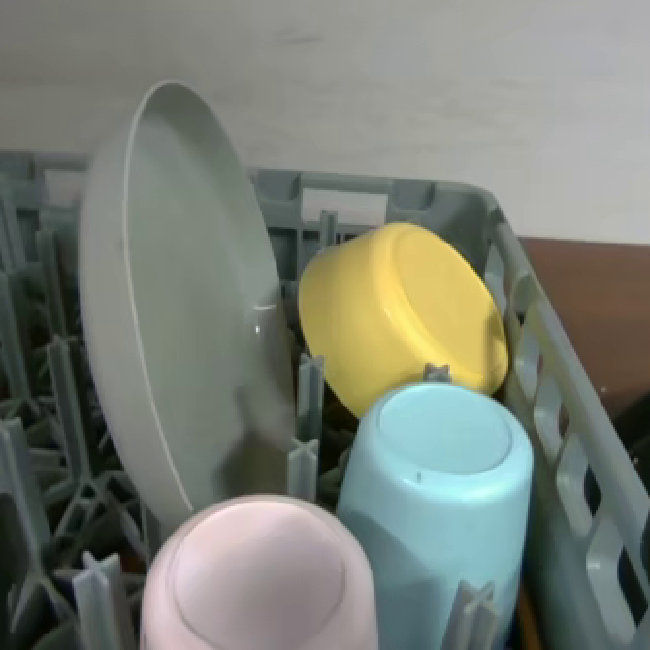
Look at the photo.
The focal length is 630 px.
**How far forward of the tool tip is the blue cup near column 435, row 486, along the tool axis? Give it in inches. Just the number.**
2.9

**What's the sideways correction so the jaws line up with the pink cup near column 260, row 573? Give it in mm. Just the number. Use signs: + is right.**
-19

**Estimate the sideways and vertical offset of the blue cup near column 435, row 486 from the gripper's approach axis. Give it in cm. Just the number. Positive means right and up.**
[3.0, -6.0]

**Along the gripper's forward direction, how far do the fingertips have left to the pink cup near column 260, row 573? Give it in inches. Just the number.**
1.6

